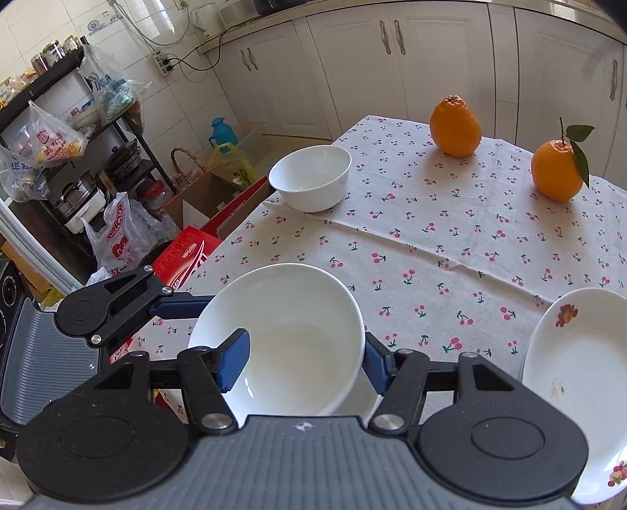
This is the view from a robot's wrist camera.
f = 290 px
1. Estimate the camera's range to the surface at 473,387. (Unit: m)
About 0.068 meters.
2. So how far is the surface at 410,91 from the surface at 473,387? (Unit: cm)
About 117.9 centimeters.
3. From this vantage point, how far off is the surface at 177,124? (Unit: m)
About 1.506 meters.
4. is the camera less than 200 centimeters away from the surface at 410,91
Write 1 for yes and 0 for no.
1
